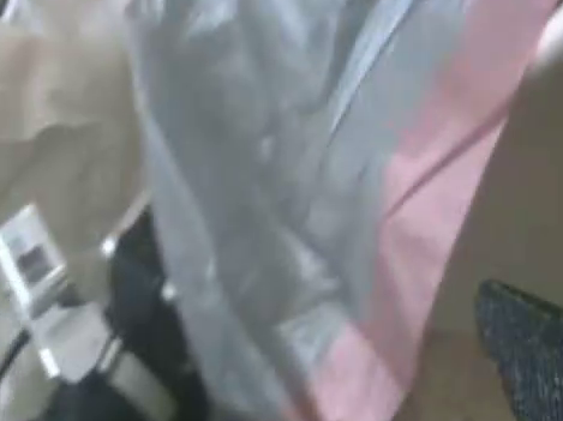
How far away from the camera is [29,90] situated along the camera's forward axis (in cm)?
37.6

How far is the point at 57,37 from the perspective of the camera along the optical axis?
1.414ft

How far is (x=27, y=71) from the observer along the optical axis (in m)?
0.384

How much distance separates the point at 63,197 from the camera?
38.6cm

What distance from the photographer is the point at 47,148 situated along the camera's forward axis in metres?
0.374

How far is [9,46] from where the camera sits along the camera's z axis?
38.0 cm

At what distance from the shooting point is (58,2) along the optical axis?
44.7 centimetres

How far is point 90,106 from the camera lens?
417 millimetres

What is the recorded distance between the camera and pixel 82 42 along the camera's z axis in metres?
0.447
